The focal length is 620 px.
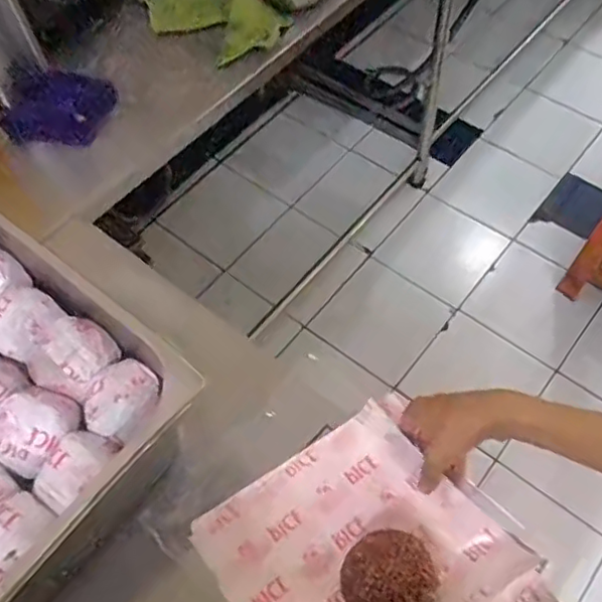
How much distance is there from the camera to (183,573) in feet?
1.952

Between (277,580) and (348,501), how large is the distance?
10.1 cm

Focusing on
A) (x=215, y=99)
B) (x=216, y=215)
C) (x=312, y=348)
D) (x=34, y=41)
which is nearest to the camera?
(x=34, y=41)

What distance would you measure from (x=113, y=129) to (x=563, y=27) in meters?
1.925

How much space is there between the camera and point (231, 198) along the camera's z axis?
1.914 m

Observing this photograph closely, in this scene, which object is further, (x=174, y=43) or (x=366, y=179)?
(x=366, y=179)

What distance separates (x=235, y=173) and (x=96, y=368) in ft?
4.561

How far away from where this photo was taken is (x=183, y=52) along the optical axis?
3.307ft

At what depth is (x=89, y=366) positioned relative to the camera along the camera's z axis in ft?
1.986

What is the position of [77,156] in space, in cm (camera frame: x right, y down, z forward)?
(-36.5, -23.6, 102.1)

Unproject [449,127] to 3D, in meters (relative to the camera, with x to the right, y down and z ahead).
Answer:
(0.474, -0.553, 1.972)

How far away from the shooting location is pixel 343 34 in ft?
5.750

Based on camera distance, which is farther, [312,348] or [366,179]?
[366,179]

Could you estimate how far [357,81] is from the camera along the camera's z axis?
6.220 ft

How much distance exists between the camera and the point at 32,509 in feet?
1.729

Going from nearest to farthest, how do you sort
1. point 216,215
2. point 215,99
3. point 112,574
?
point 112,574 → point 215,99 → point 216,215

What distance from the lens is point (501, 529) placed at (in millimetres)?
586

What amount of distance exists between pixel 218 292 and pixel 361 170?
592 mm

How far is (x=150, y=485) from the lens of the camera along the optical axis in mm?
631

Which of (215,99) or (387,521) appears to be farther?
(215,99)

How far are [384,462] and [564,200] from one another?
167.6 centimetres

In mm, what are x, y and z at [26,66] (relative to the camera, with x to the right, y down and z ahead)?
(-415, -354, 950)

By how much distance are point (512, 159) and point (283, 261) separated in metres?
0.832
